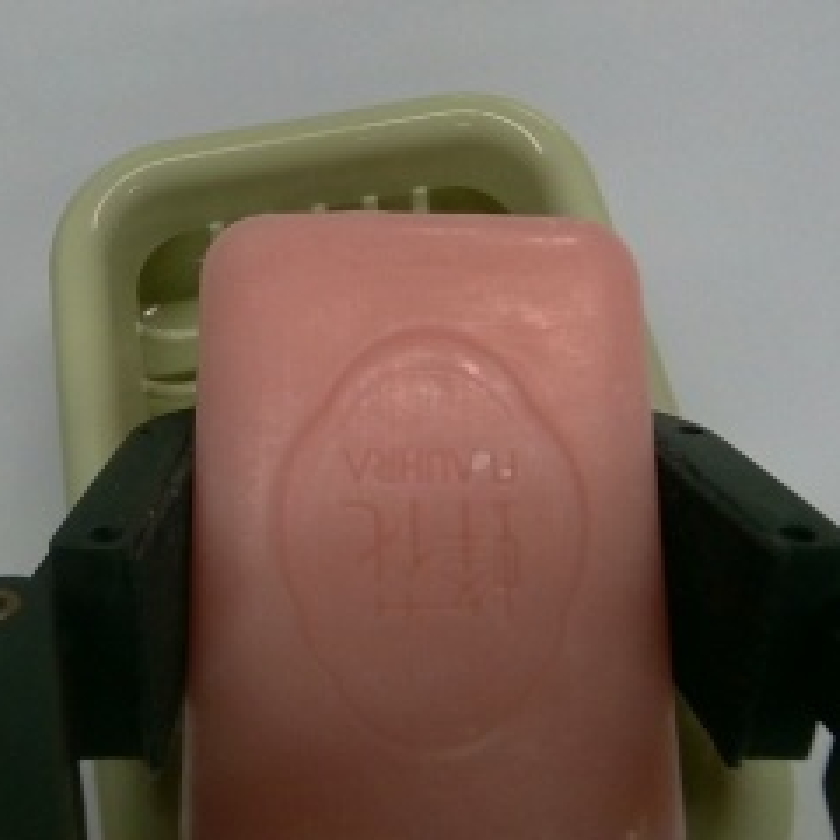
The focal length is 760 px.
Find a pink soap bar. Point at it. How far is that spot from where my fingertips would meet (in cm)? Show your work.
Where the fingertips would meet: at (397, 470), depth: about 11.4 cm
Pink soap bar: at (432, 673), depth: about 7.6 cm
Forward = object depth - fingertip depth = 7.6 - 11.4 = -3.8 cm
Right of the fingertips: about 0.0 cm
Down from the fingertips: about 1.8 cm
Distance = sqrt(forward^2 + right^2 + down^2) = sqrt((-3.8)^2 + 0.0^2 + 1.8^2) = 4.2 cm
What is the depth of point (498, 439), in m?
0.080
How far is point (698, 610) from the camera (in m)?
0.079
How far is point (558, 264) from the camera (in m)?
0.085
